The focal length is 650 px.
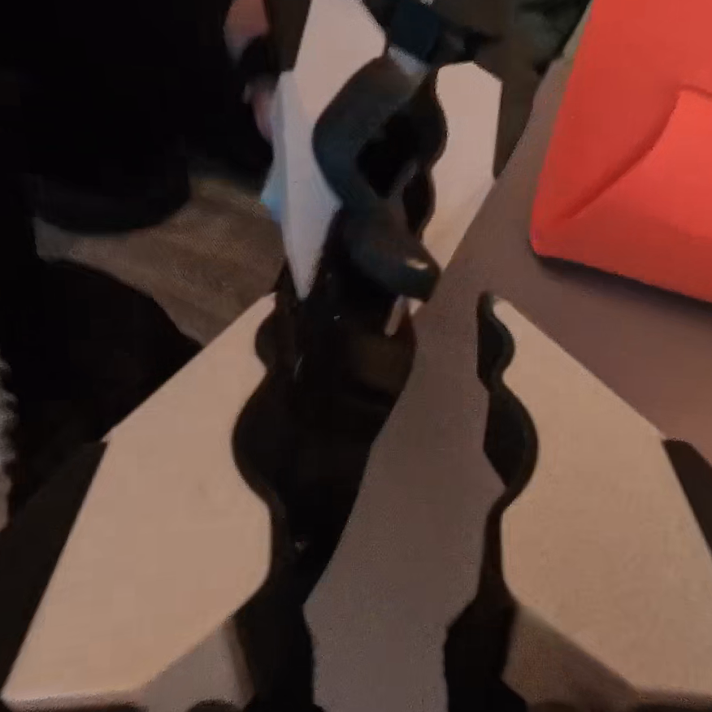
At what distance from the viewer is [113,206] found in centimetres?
144.1

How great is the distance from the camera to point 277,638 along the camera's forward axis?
7.3 cm

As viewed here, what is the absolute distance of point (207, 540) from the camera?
0.258 ft

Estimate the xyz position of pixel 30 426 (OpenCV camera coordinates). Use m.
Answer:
(-0.160, 0.036, 0.336)

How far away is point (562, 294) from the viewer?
0.474 meters

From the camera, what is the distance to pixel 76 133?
36.6 cm

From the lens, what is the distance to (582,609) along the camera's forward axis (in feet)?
0.222

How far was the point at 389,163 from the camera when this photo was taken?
223 mm

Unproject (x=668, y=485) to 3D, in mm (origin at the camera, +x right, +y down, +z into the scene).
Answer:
(41, 17, 83)

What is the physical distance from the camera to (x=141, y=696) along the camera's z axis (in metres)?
0.063

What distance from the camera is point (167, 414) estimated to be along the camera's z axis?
0.330 feet
